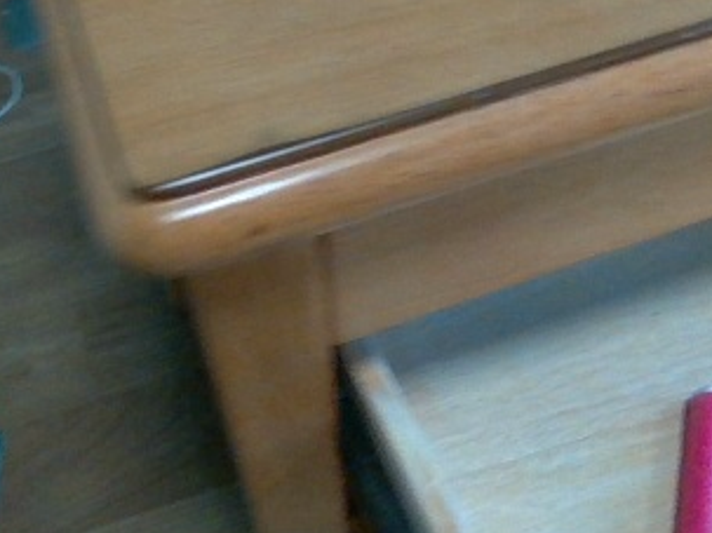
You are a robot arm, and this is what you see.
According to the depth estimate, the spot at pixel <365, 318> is 0.289 m from the camera.
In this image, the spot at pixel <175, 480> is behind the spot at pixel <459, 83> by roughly 0.491 m.
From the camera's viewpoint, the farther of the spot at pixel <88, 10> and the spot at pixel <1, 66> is the spot at pixel <1, 66>.
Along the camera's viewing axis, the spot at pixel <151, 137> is 0.225 m out.
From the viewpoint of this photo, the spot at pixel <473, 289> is 0.299 m away.
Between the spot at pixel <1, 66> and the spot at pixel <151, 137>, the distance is 0.917 m.
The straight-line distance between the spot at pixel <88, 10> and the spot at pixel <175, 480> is 0.524 m.
